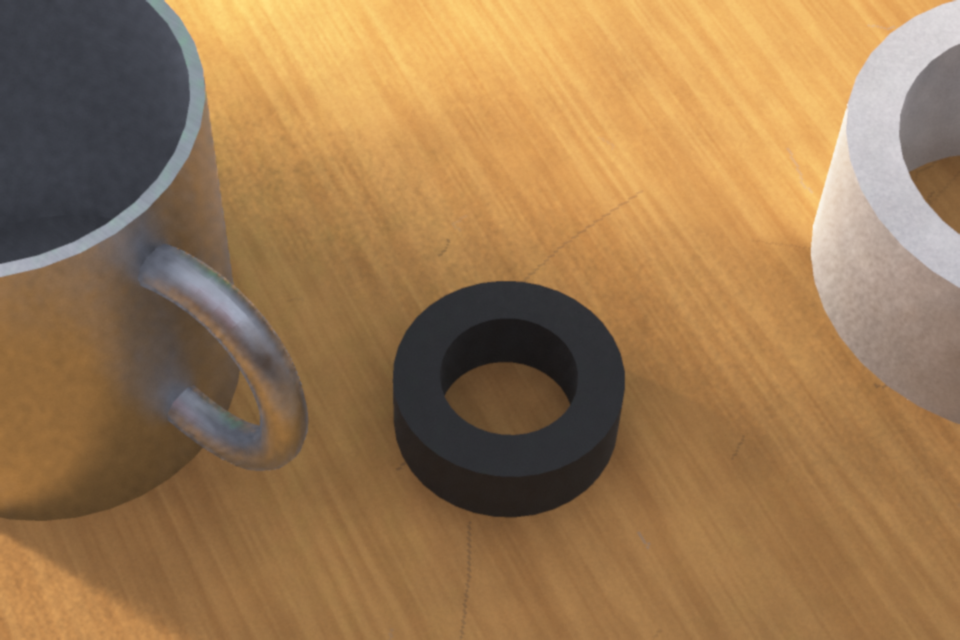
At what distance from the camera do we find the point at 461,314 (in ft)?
1.46

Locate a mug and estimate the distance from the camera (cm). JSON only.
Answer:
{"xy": [106, 295], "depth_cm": 37.3}

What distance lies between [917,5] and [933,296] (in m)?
0.14

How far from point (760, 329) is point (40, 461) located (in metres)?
0.18

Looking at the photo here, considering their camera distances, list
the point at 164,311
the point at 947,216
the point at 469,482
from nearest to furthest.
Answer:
the point at 164,311, the point at 469,482, the point at 947,216

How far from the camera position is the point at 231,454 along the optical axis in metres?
0.41

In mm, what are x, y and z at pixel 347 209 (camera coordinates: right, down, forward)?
(-34, -28, 485)

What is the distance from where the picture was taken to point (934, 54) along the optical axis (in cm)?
45.6

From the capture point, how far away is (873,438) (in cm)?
45.0

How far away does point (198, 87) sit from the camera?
1.255 feet

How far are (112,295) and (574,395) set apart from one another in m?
0.12

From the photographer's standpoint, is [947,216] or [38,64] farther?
[947,216]

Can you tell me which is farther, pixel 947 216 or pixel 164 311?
pixel 947 216

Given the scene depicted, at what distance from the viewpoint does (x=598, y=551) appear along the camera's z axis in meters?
0.43

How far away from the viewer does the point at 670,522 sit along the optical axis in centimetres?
43.6

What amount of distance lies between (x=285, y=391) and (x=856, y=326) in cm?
15.3

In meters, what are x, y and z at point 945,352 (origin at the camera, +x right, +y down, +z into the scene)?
(0.108, 0.008, 0.435)

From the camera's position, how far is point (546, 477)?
1.388ft
